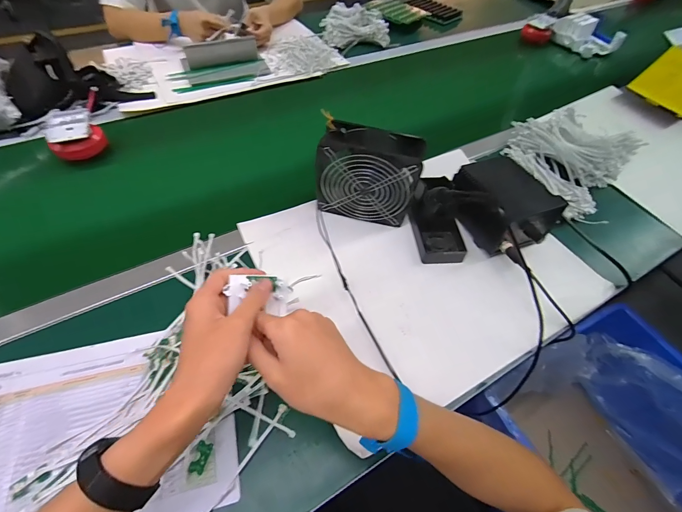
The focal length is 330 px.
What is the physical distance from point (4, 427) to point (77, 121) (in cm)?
50.9

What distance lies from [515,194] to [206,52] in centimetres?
77.1

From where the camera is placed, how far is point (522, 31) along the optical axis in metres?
1.008

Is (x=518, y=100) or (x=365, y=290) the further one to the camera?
(x=518, y=100)

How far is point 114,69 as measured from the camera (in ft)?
2.481

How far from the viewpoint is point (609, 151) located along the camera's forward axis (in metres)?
0.584

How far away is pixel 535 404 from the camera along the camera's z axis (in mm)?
787

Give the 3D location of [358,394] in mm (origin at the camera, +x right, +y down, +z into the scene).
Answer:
(15, 116, 272)

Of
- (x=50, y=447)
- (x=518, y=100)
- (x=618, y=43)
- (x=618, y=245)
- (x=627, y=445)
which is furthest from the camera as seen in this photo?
(x=518, y=100)

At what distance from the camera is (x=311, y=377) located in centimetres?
27.2

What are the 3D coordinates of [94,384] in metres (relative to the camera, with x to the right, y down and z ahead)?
(-0.297, 0.154, 0.391)

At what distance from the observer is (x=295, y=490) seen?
13.51 inches

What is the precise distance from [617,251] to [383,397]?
626 mm

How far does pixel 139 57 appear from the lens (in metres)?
0.809

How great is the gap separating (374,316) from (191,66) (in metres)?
0.746

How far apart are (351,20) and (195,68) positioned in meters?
0.469

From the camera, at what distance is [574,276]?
547 mm

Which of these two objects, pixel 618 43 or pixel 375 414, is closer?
pixel 375 414

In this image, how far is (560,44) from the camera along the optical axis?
96.2cm

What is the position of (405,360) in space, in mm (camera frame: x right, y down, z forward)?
(102, 166, 513)

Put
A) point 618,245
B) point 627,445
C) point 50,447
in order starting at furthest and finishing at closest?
1. point 627,445
2. point 618,245
3. point 50,447

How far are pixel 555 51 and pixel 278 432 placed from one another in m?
1.254

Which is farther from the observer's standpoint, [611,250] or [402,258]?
[611,250]
